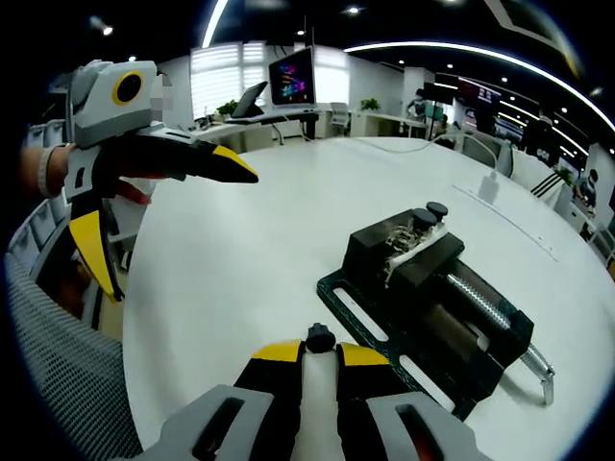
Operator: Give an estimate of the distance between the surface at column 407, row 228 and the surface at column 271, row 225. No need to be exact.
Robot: 6 inches
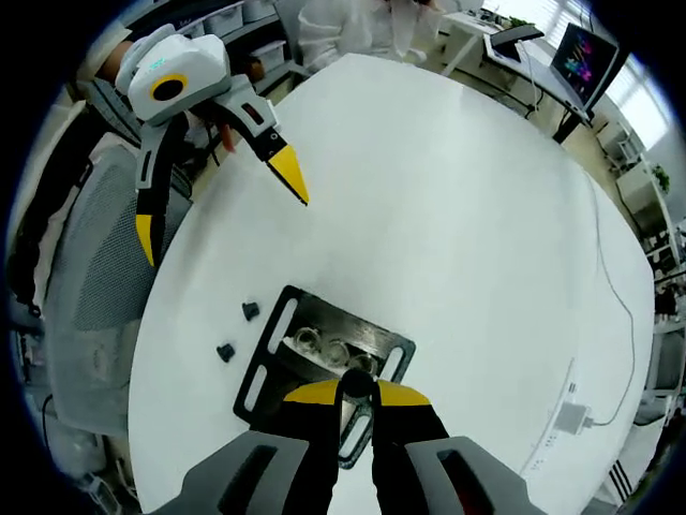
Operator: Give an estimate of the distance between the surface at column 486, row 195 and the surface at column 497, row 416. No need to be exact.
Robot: 10 inches
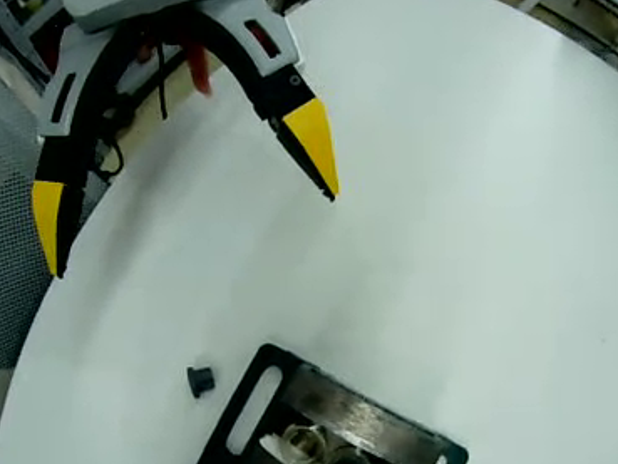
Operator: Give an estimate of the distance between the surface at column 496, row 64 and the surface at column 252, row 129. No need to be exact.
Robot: 10 inches
